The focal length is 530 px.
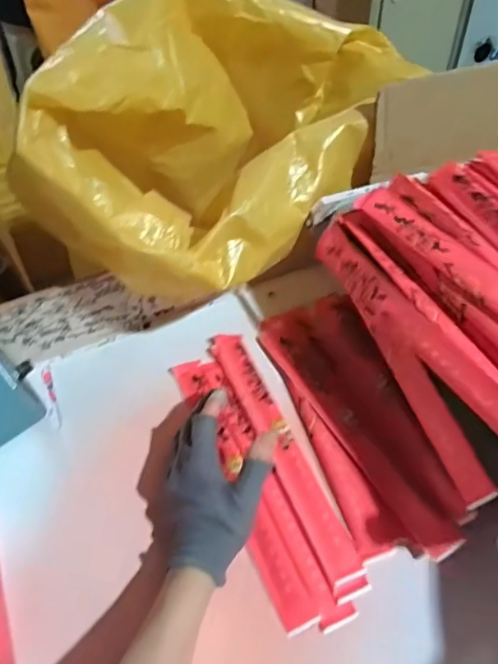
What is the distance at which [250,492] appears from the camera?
1.384ft

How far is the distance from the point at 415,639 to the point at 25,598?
0.326 meters

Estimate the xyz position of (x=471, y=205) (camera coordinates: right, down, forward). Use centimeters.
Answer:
(19.3, -11.0, 45.9)

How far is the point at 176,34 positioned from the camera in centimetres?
55.3

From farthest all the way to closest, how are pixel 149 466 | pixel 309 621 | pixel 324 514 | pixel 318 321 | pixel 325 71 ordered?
1. pixel 325 71
2. pixel 318 321
3. pixel 149 466
4. pixel 324 514
5. pixel 309 621

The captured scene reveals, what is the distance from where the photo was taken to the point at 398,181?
49.9 centimetres

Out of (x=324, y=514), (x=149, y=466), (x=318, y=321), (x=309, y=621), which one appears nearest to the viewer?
(x=309, y=621)

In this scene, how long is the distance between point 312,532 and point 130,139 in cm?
44.5

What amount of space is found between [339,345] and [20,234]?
0.889 m

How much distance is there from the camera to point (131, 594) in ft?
1.447

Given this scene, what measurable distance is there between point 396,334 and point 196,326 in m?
0.256

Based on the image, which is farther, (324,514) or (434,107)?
(434,107)

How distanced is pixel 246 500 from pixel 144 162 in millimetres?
417

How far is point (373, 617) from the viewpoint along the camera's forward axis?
41.1 centimetres

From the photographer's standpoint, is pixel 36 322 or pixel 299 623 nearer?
pixel 299 623

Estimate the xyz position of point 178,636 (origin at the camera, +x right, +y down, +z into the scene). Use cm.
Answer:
(-4.8, 20.9, 36.3)

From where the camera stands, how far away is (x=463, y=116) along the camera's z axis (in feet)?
1.828

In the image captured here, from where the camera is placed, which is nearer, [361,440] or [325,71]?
[361,440]

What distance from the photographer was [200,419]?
461mm

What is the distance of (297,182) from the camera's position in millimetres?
514

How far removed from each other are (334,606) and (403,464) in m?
0.134

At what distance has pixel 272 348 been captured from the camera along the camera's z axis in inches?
22.44

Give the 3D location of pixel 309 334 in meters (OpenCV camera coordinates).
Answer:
(0.065, 0.002, 0.568)
